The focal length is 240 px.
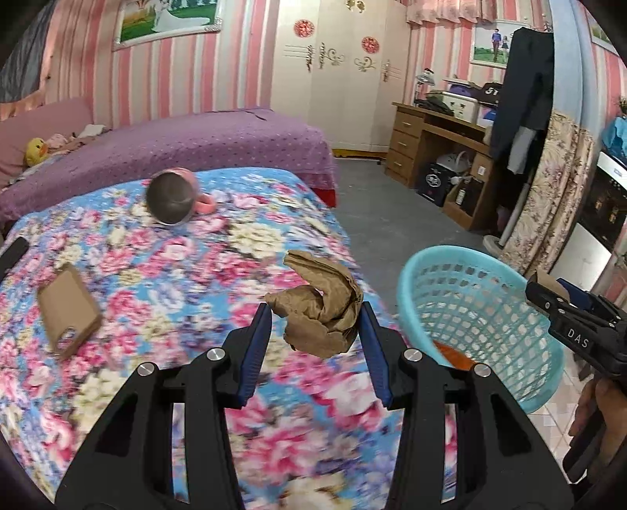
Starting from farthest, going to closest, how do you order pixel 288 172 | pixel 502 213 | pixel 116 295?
pixel 502 213 > pixel 288 172 > pixel 116 295

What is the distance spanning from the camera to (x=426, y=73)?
1.585m

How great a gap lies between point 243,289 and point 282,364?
0.085 meters

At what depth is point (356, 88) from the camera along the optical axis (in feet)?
7.042

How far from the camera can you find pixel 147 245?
0.836 feet

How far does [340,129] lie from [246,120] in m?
1.411

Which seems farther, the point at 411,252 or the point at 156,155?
the point at 411,252

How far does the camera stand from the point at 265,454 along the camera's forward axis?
0.112m

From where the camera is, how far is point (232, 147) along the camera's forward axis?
892 millimetres

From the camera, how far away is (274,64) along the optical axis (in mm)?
1755

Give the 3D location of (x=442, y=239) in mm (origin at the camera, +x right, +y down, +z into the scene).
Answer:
(795, -64, 1347)

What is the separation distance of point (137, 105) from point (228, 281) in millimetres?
3031

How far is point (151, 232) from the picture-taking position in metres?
0.276

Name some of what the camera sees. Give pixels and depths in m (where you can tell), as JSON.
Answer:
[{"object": "brown phone case", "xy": [67, 310]}, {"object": "floral bed", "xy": [165, 283], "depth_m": 0.215}, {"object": "turquoise basket", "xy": [476, 314], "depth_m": 0.326}, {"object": "pink mug", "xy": [174, 198], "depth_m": 0.317}, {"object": "dark phone", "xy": [14, 255]}, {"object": "crumpled brown paper wad", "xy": [319, 314], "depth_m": 0.102}]

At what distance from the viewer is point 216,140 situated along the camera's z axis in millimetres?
874

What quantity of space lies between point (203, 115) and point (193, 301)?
2.047m

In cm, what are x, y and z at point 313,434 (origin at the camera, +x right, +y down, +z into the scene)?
(0.0, 12.1, 12.6)

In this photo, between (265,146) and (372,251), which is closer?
(265,146)
